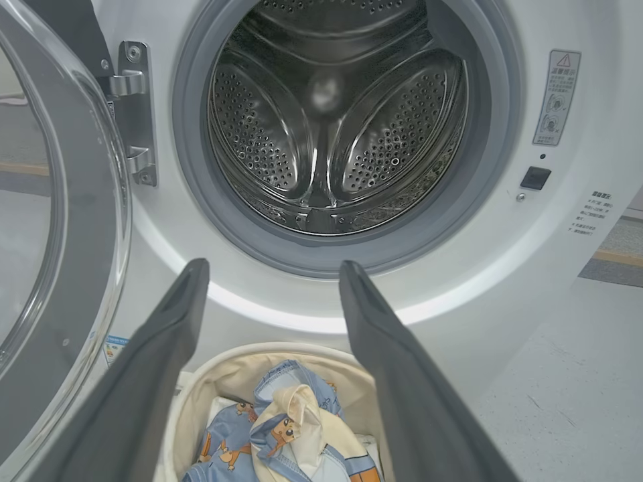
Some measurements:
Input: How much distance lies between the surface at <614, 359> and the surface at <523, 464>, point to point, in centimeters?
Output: 48.5
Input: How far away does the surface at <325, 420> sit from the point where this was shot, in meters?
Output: 0.380
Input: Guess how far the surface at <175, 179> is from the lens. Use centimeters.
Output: 34.1
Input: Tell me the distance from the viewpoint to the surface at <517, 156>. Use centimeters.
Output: 32.9
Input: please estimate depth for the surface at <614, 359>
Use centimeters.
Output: 85.8
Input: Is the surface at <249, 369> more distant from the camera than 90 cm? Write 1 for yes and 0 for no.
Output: 0
